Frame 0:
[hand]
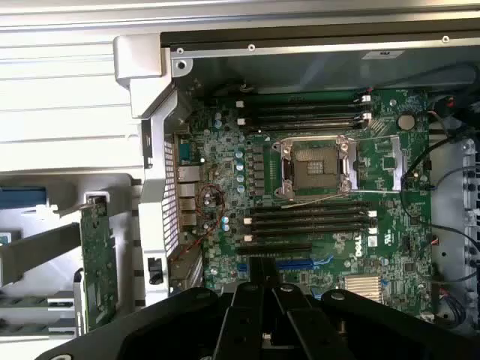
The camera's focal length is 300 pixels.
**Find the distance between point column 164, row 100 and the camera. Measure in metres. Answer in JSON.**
{"estimate_m": 0.222}

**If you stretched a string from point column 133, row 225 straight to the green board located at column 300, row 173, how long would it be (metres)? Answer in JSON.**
{"estimate_m": 0.222}

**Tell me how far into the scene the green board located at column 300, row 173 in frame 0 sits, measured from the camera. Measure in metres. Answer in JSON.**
{"estimate_m": 0.358}

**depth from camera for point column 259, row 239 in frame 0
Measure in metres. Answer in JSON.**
{"estimate_m": 0.362}

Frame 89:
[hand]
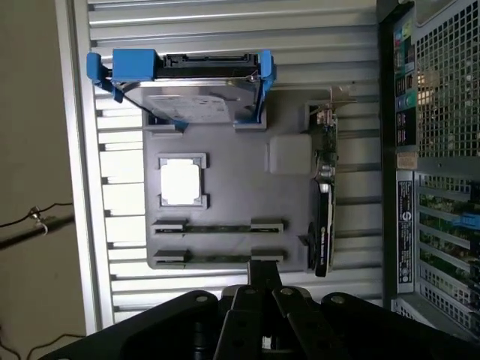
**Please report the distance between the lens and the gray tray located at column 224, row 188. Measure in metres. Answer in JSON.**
{"estimate_m": 0.342}

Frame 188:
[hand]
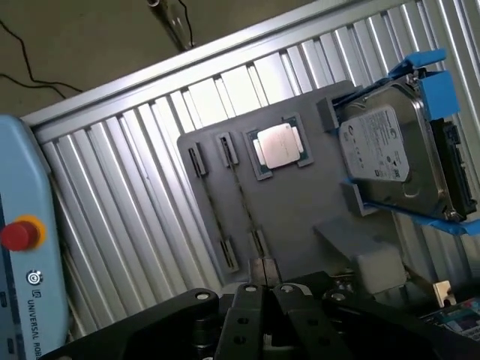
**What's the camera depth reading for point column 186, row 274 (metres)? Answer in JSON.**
{"estimate_m": 0.352}

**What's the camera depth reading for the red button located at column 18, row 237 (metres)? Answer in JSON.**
{"estimate_m": 0.289}

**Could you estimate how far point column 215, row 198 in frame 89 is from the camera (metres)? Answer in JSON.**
{"estimate_m": 0.343}

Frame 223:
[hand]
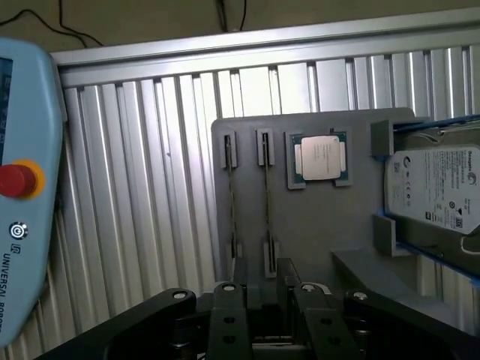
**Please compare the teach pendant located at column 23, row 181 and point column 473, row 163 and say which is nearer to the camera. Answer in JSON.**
{"estimate": "point column 473, row 163"}

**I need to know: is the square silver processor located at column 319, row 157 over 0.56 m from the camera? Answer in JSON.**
{"estimate": false}

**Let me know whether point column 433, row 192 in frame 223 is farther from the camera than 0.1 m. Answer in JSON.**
{"estimate": true}

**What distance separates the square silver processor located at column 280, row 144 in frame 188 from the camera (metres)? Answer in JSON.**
{"estimate_m": 0.316}

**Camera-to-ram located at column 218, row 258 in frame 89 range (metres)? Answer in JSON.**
{"estimate_m": 0.346}

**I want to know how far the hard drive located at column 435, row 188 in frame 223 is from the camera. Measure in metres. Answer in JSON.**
{"estimate_m": 0.223}

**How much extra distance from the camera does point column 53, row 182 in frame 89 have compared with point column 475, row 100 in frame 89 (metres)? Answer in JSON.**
{"estimate_m": 1.021}

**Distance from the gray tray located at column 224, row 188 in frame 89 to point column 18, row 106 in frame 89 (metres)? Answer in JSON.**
{"estimate_m": 1.307}

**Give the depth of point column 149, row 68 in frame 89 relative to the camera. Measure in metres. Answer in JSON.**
{"estimate_m": 0.183}

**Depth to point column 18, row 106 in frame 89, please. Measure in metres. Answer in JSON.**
{"estimate_m": 1.223}

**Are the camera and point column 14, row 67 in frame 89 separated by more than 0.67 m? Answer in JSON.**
{"estimate": true}

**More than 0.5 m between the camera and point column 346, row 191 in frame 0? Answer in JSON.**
{"estimate": false}

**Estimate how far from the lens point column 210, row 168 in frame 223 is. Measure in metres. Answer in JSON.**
{"estimate_m": 0.311}

